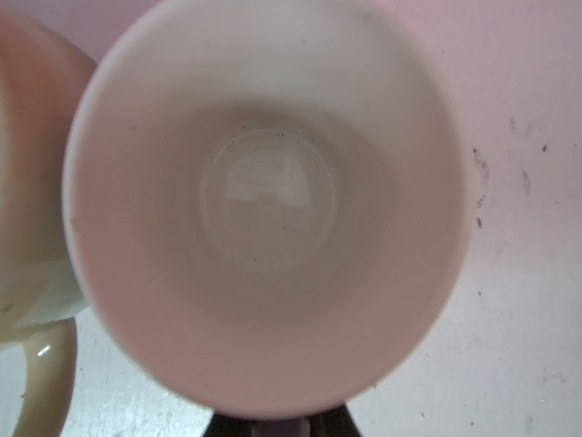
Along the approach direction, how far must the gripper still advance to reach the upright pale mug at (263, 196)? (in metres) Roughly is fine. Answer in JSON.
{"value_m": 0.06}
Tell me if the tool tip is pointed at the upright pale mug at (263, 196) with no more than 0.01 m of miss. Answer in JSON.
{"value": false}
